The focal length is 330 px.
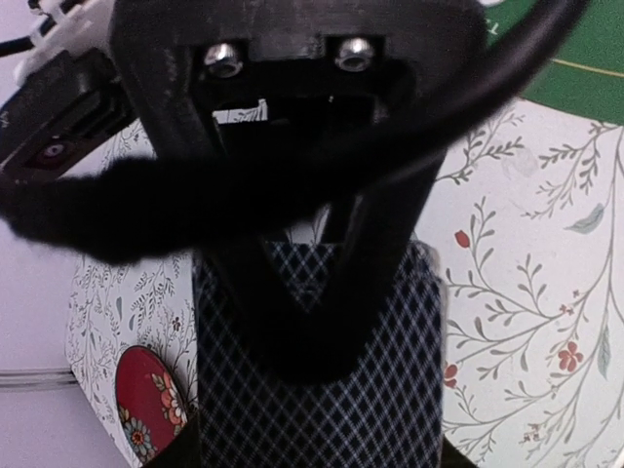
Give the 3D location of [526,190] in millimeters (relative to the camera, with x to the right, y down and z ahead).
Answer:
(126, -23, 164)

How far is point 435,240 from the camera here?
0.625 ft

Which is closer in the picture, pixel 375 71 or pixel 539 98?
pixel 375 71

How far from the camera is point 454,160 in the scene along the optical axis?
0.19 metres

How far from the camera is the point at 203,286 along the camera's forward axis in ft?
0.20

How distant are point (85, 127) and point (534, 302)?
224mm

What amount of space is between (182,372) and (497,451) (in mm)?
280

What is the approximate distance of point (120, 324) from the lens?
1.219ft

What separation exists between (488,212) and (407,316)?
148 mm

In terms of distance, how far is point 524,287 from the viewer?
15.8cm

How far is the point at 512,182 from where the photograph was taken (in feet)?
0.55

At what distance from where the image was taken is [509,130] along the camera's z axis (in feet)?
0.57

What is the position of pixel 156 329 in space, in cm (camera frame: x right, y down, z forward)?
(-16.7, 10.8, 32.5)

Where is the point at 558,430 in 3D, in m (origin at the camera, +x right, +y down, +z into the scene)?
(0.142, 0.115, 0.129)

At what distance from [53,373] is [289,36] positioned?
2.391 ft

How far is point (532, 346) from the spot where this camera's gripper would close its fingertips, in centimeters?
13.7

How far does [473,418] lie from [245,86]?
20.3cm

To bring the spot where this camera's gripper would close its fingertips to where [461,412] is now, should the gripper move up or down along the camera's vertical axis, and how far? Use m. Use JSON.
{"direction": "down", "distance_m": 0.057}

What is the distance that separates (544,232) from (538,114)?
7.3 centimetres

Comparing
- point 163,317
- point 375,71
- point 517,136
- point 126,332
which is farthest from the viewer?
point 126,332

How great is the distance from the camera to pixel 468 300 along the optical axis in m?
0.17

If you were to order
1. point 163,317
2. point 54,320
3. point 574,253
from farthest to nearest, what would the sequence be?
point 54,320
point 163,317
point 574,253

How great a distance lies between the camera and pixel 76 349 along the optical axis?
18.14 inches

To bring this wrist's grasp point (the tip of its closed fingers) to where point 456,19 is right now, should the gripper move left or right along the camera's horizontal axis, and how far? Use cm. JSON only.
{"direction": "right", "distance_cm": 2.3}

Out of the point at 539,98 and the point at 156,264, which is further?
the point at 156,264

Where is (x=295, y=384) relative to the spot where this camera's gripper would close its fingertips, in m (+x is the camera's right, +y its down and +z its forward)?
(-0.003, -0.022, -0.035)
